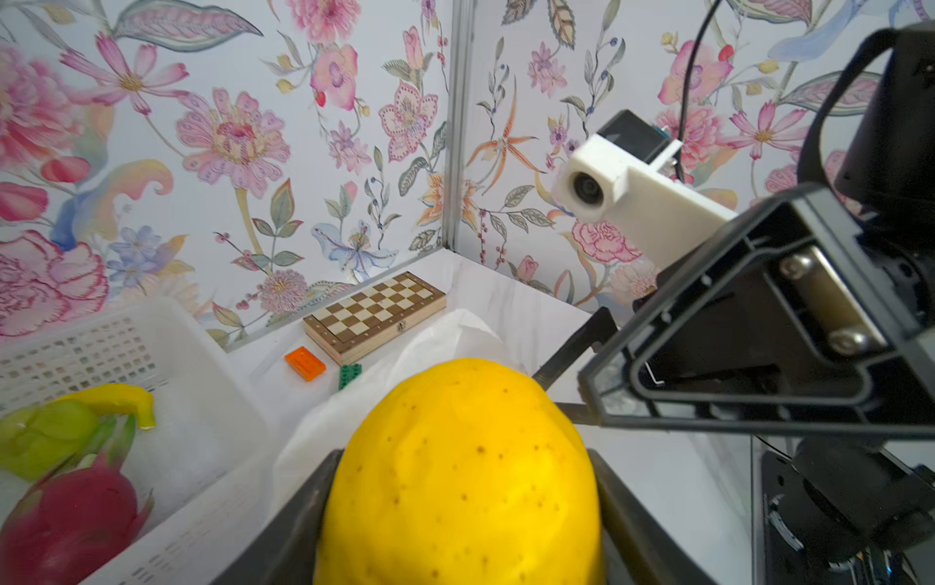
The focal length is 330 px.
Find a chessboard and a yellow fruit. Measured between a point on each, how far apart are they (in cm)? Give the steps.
Chessboard: pixel (368, 318), depth: about 58.8 cm
Yellow fruit: pixel (462, 498), depth: about 6.7 cm
Gap across the image: about 17.1 cm
Depth gap = 58.8 - 6.7 = 52.1 cm
Straight-line distance = sqrt(gap across the image^2 + depth gap^2) = sqrt(17.1^2 + 52.1^2) = 54.8 cm
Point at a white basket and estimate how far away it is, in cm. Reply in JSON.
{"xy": [202, 461], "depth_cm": 38.3}
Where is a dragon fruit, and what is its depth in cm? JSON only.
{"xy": [89, 510], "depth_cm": 27.3}
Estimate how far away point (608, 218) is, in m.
0.18
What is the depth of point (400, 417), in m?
0.08
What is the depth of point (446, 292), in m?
0.73
